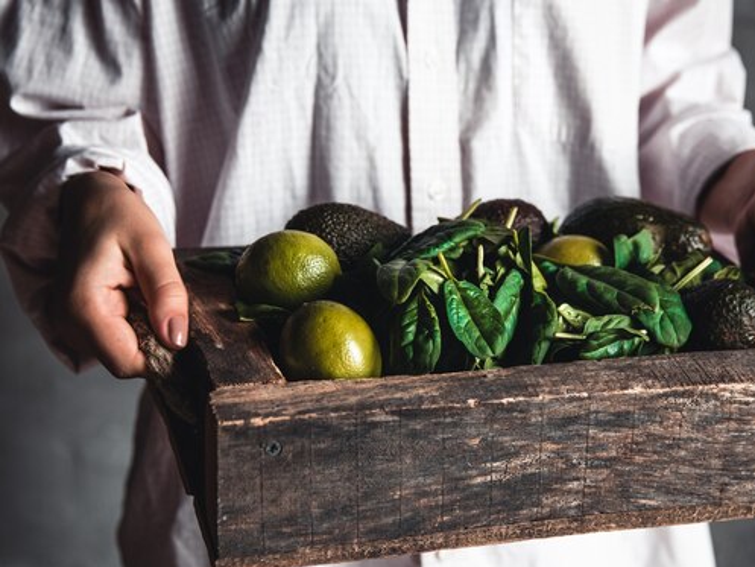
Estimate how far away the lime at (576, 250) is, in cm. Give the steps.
Opposite edges: (537, 251), (606, 253)
Physical size ≈ 5.2 cm
Apparent size = √((606 - 537)² + (253 - 251)²) = 69 px
Focal length ≈ 1150 px
Distance from the camera = focal length · physical size / apparent size = 1150 · 5.2 / 69 = 86.7 cm
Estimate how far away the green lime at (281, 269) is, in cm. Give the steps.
Opposite edges: (236, 269), (341, 269)
Physical size ≈ 7.1 cm
Apparent size = 341 - 236 = 105 px
Distance from the camera = focal length · physical size / apparent size = 1150 · 7.1 / 105 = 77.8 cm
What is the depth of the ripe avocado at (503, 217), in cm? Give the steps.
Opposite edges: (479, 203), (551, 237)
Physical size ≈ 6.4 cm
Apparent size = √((551 - 479)² + (237 - 203)²) = 80 px
Distance from the camera = focal length · physical size / apparent size = 1150 · 6.4 / 80 = 92.0 cm
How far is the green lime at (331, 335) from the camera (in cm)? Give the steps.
Opposite edges: (279, 345), (379, 345)
Physical size ≈ 6.2 cm
Apparent size = 379 - 279 = 100 px
Distance from the camera = focal length · physical size / apparent size = 1150 · 6.2 / 100 = 71.3 cm
